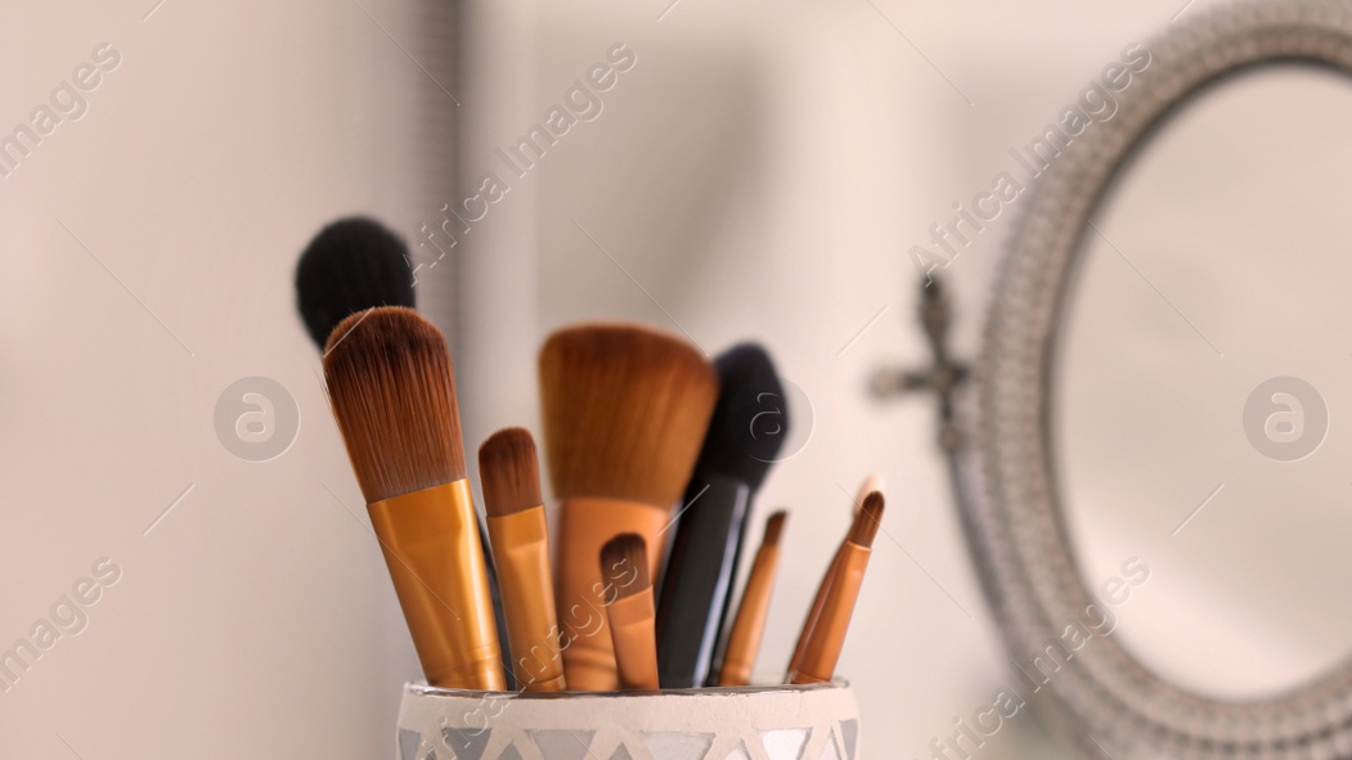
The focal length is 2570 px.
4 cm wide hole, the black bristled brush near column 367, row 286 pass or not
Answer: Yep
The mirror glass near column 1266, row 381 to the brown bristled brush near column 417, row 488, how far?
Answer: 283 mm
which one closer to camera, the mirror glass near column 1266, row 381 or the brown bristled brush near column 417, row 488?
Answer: The brown bristled brush
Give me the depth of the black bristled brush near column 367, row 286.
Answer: 531 mm
